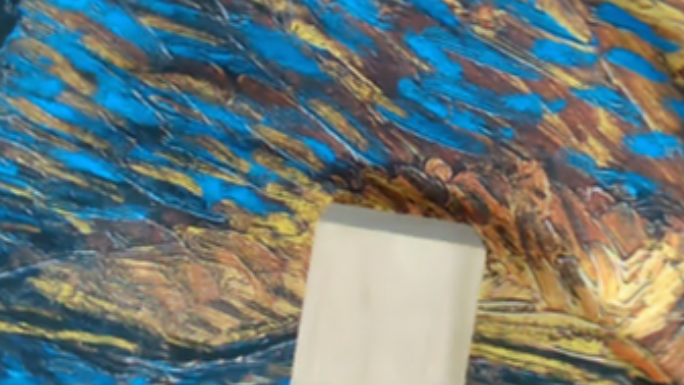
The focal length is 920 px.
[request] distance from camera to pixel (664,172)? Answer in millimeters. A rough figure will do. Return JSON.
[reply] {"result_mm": 361}
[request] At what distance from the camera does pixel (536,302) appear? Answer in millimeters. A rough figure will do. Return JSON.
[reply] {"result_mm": 369}
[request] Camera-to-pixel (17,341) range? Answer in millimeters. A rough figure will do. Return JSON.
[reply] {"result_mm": 381}
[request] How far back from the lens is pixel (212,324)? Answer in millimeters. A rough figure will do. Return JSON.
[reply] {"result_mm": 375}
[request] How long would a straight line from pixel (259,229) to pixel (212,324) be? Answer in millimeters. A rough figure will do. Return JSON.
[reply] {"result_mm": 43}
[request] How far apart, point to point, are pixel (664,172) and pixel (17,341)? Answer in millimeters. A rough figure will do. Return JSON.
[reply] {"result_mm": 269}
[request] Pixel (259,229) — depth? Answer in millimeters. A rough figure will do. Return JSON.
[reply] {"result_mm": 371}
